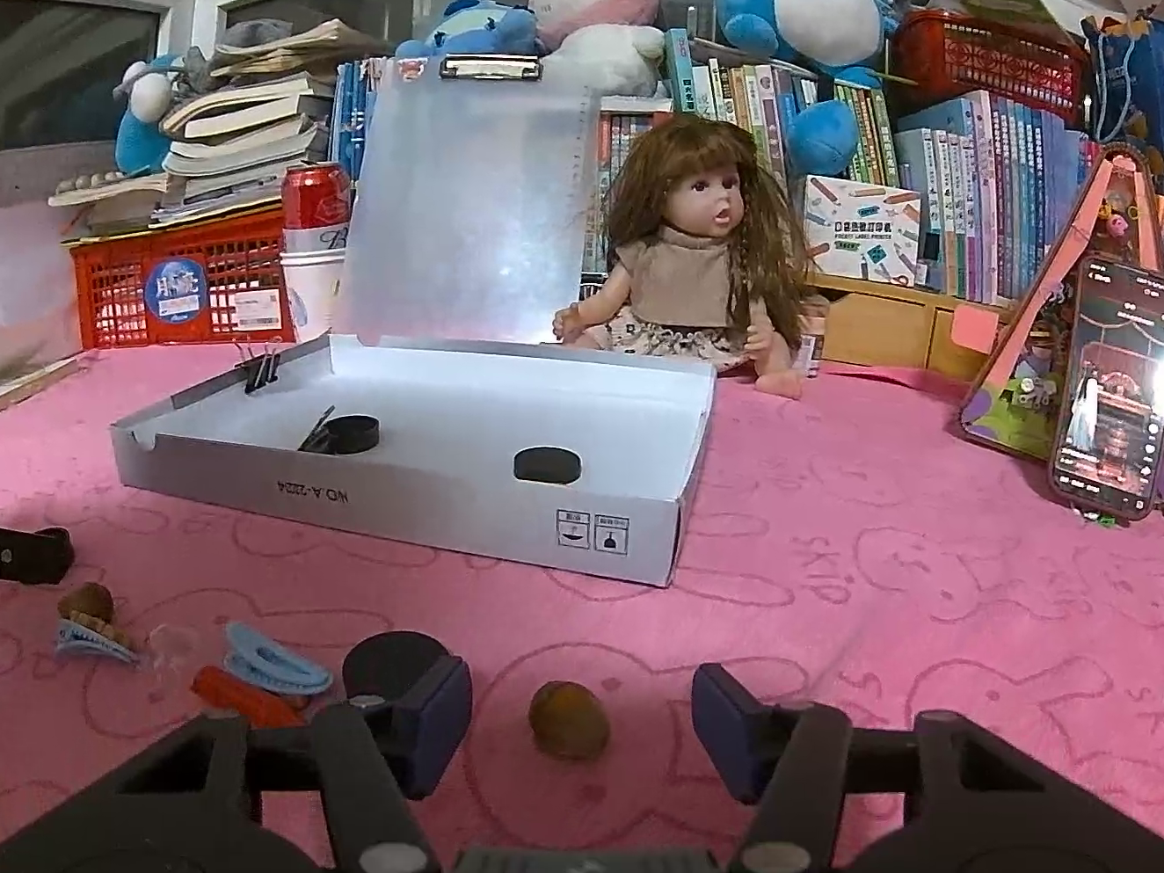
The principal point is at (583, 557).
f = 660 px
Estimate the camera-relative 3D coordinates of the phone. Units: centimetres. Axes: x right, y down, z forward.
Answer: (33.0, -7.6, 31.2)
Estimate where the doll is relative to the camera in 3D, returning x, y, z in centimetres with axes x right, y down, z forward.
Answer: (9.1, -20.6, 50.5)
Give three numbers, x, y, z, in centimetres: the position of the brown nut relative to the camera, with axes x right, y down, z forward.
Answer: (-0.5, 5.3, 16.4)
